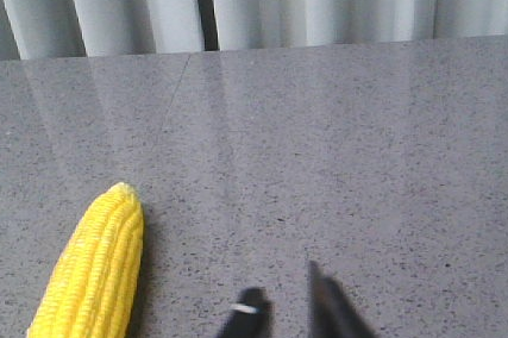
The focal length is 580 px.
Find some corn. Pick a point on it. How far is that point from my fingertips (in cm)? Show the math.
Where the fingertips would meet: at (297, 329), depth: about 11.7 cm
Corn: at (75, 333), depth: about 30.4 cm
Ahead = object depth - fingertip depth = 30.4 - 11.7 = 18.7 cm
Right of the fingertips: about -10.9 cm
Down from the fingertips: about 5.3 cm
Straight-line distance = sqrt(ahead^2 + right^2 + down^2) = sqrt(18.7^2 + (-10.9)^2 + 5.3^2) = 22.3 cm
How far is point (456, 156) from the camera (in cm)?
50.7
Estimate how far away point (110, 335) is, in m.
0.319
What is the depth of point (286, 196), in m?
0.471
